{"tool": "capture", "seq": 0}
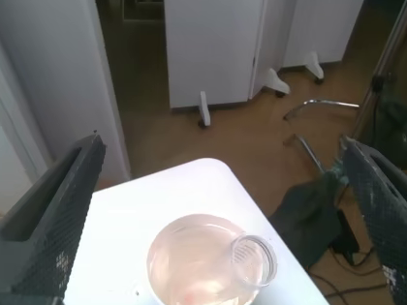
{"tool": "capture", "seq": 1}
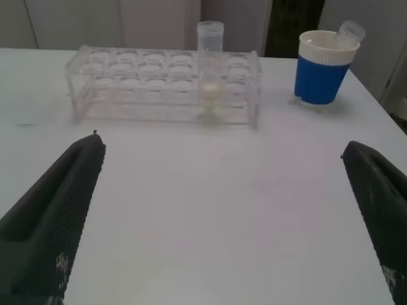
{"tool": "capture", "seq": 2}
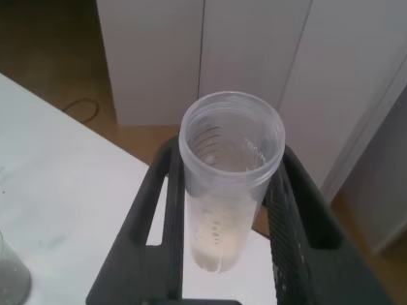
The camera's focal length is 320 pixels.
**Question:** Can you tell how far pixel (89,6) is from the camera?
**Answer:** 264.5 centimetres

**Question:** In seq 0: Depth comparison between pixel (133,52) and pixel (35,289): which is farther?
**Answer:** pixel (133,52)

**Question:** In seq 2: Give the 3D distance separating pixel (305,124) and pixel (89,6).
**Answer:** 234.0 centimetres

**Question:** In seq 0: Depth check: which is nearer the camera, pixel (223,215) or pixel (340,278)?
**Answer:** pixel (223,215)

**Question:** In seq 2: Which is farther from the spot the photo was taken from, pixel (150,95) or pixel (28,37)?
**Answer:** pixel (28,37)

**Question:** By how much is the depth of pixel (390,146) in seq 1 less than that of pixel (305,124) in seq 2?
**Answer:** 66.3 centimetres

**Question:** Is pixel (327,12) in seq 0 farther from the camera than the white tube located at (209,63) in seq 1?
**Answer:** yes

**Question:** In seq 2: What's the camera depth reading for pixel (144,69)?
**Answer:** 139.8 centimetres

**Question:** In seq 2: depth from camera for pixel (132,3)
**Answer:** 118.0 centimetres

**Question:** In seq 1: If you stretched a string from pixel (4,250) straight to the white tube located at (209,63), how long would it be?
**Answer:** 33.8 centimetres

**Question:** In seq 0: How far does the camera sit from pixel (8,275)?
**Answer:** 6.6 centimetres

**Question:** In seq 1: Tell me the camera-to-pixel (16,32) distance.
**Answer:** 133.4 centimetres

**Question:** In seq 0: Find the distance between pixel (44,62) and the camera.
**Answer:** 88.9 centimetres

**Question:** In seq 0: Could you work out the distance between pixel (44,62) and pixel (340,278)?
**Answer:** 112.5 centimetres

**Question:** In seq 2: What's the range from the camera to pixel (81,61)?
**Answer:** 211.1 centimetres

